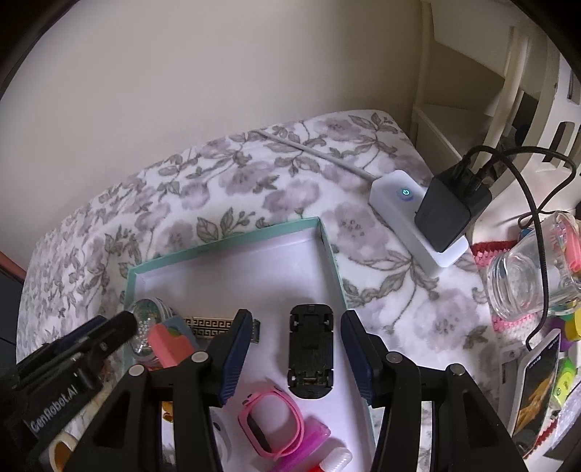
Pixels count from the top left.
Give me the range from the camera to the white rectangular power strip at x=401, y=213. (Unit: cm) About 19.5 cm
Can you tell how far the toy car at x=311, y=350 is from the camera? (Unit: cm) About 15.6 cm
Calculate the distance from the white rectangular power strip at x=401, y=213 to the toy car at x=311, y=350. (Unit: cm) About 14.9 cm
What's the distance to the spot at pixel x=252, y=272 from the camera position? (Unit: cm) About 22.0 cm
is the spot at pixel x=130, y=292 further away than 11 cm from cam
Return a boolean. True
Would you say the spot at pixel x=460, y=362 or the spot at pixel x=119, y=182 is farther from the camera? The spot at pixel x=119, y=182
